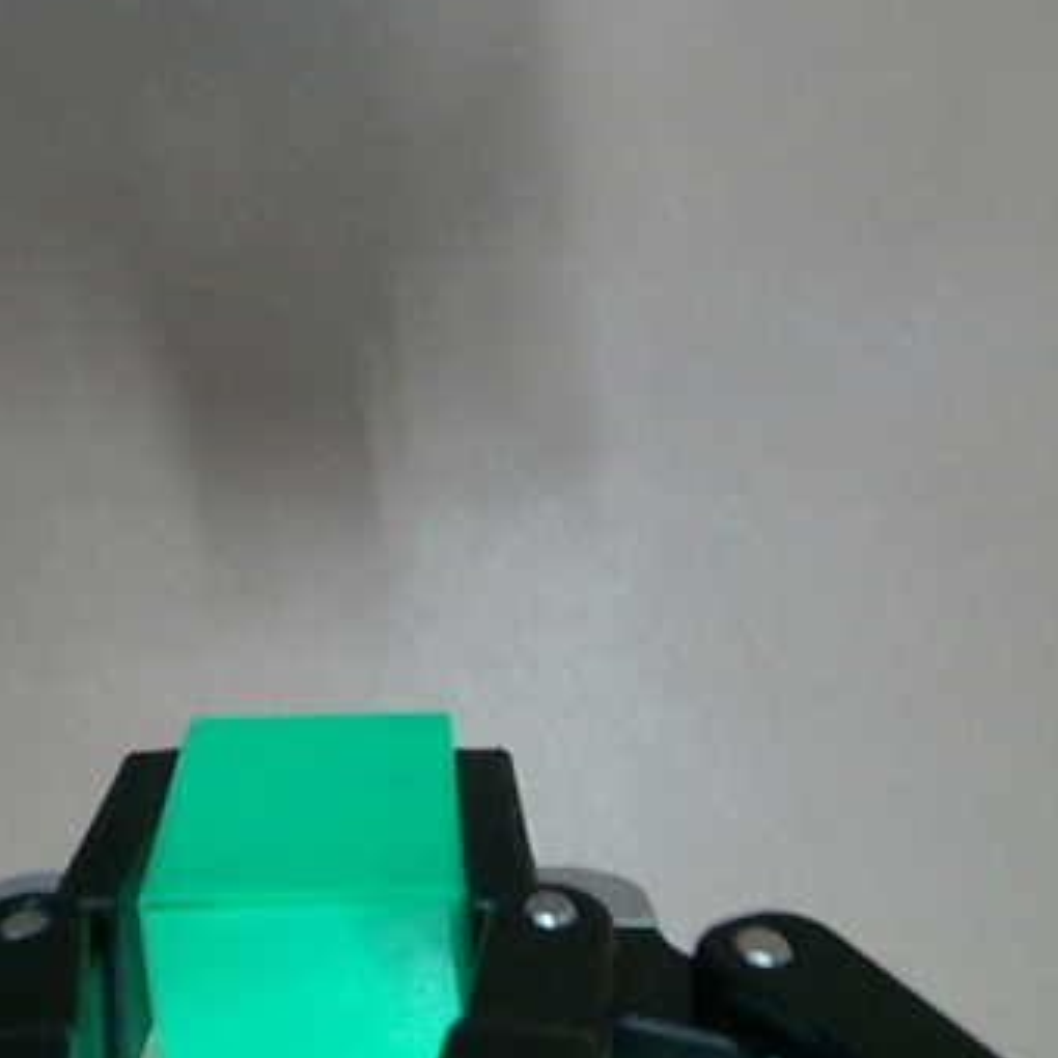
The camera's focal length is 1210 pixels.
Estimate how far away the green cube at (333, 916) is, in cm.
12.3
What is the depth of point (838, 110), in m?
0.245
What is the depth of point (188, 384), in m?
0.250
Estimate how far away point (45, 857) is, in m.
0.261
